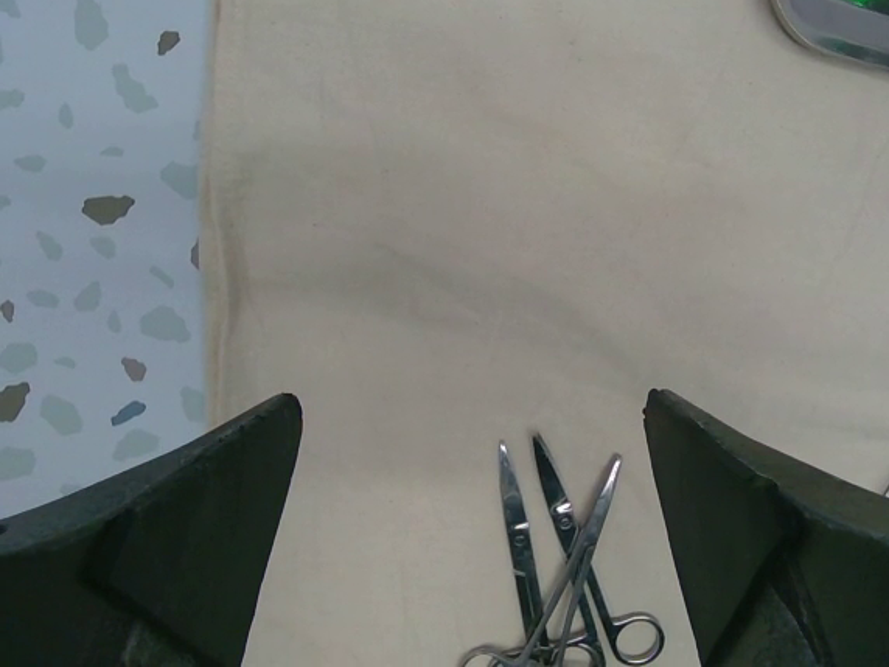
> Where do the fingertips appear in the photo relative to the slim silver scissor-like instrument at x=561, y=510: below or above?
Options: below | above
above
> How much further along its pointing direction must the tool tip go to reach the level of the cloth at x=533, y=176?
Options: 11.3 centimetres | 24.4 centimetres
11.3 centimetres
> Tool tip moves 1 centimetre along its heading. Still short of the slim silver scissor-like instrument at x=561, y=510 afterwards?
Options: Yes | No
Yes
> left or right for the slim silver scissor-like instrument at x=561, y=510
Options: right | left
right
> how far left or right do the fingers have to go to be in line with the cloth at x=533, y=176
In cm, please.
right 1.9 centimetres
